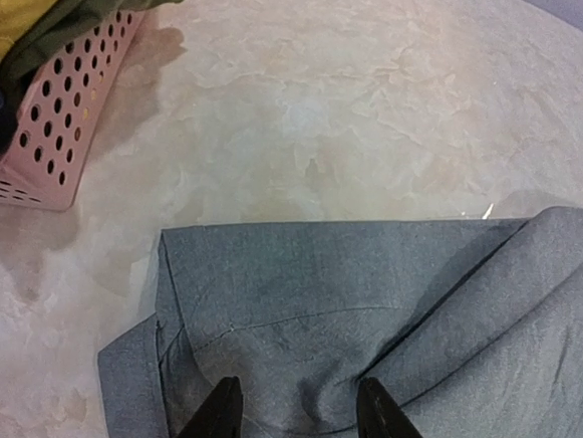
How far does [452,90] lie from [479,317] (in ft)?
0.60

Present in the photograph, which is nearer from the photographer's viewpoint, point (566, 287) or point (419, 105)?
point (566, 287)

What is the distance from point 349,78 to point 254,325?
0.18m

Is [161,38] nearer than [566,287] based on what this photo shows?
No

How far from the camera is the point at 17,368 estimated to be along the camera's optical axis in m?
0.15

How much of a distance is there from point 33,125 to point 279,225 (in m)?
0.14

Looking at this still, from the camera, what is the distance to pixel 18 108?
0.379ft

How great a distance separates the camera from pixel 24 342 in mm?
157

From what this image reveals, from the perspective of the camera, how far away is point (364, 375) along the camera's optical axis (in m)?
0.16

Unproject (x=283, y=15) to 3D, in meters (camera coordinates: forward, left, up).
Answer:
(0.254, 0.008, 0.172)

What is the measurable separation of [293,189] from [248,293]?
0.07 m

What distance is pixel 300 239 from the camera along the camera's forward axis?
191mm

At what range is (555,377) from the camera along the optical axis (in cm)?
15.4

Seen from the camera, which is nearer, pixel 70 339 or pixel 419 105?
pixel 70 339

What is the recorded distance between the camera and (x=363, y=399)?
85 millimetres

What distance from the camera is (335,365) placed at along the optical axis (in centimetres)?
16.5

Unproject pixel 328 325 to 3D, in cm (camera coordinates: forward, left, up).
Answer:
(17.4, -2.0, -5.7)

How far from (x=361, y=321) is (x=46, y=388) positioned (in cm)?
19.2

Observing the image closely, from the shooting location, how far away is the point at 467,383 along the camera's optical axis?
0.505 ft

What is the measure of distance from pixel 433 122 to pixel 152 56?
0.22 meters

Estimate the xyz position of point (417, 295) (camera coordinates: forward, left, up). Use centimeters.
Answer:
(18.6, -7.4, -4.5)
